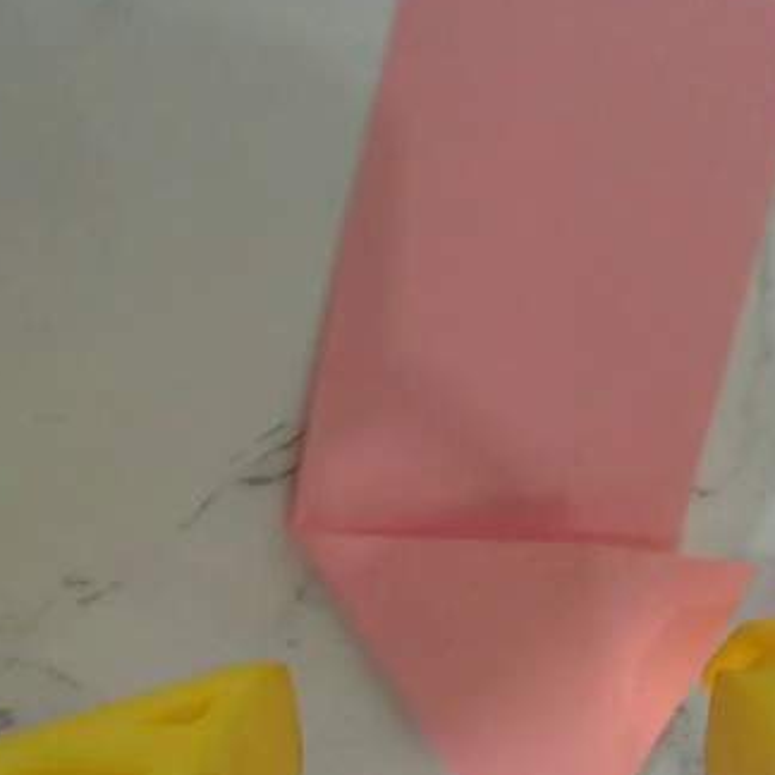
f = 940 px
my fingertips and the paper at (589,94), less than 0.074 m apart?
no

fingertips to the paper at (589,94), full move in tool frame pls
right by 0.012 m, up by 0.046 m, forward by 0.080 m

